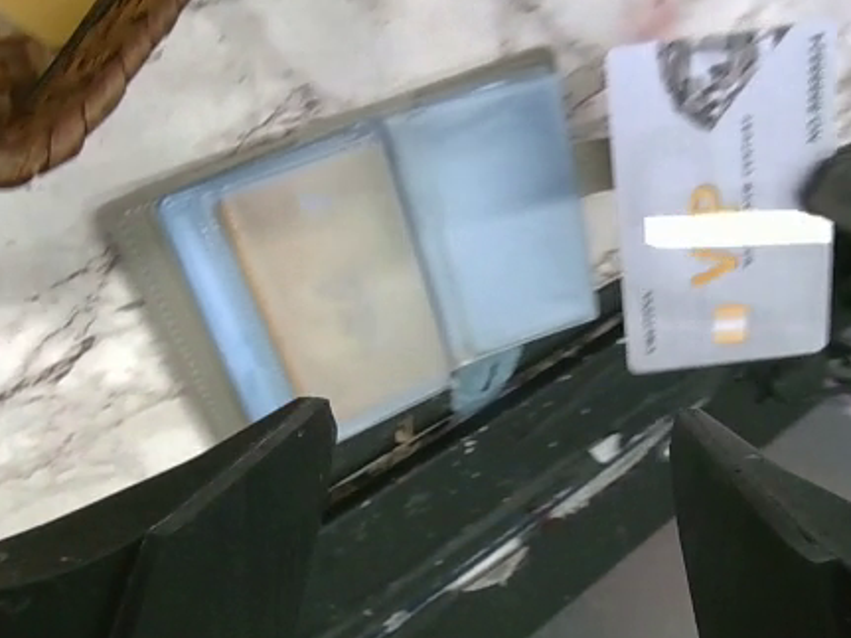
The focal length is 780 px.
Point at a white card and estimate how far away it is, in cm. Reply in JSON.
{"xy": [721, 121], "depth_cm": 18.4}
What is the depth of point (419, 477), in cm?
31.1
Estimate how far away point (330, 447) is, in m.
0.148
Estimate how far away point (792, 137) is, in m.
0.185
